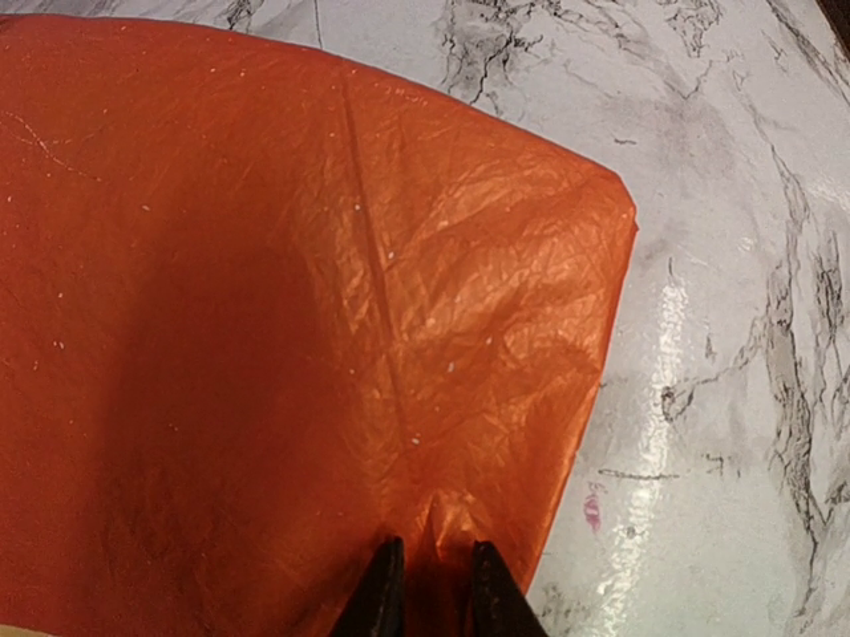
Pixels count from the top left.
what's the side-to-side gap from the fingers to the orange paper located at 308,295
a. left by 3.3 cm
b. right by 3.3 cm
a. left by 3.3 cm
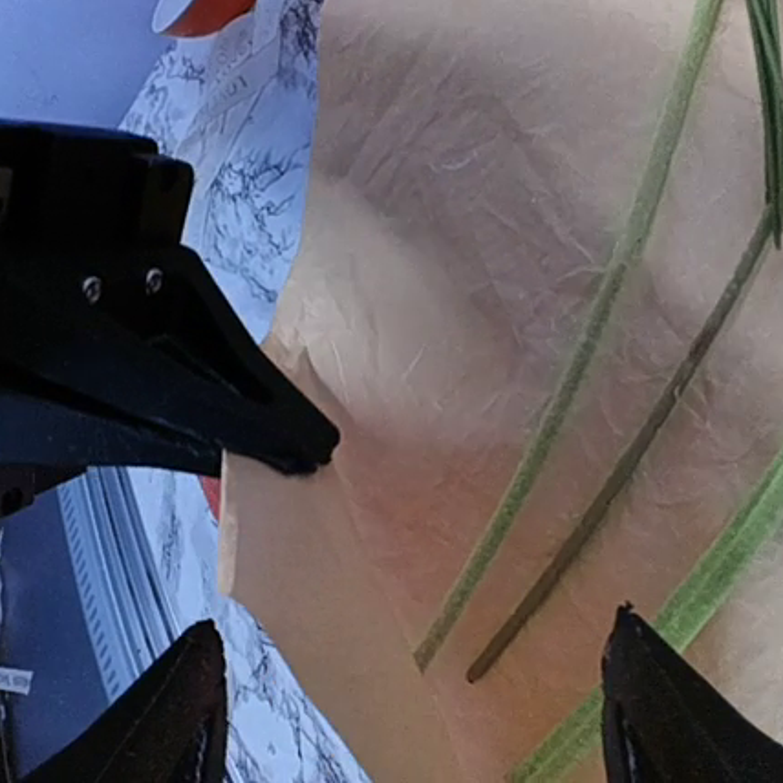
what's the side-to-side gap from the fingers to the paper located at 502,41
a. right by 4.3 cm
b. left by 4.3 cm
a. right by 4.3 cm
